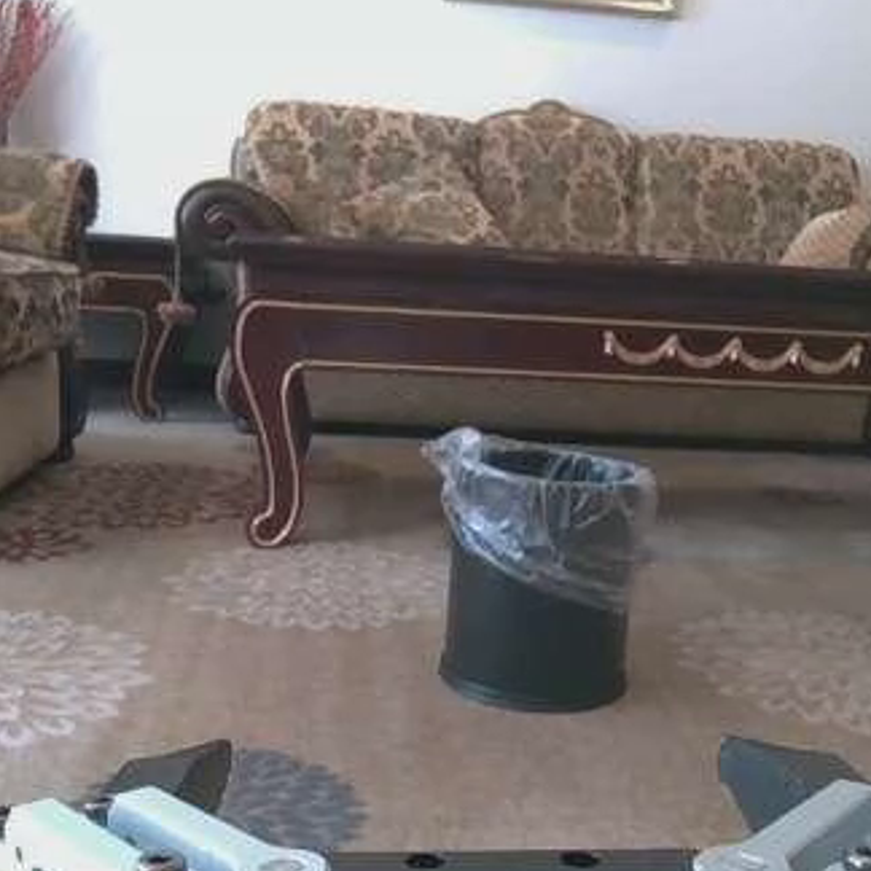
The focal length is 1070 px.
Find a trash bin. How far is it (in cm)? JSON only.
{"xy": [547, 522], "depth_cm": 112.7}
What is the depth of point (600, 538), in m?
1.15
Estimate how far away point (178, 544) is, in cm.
177.8
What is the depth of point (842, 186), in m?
3.50
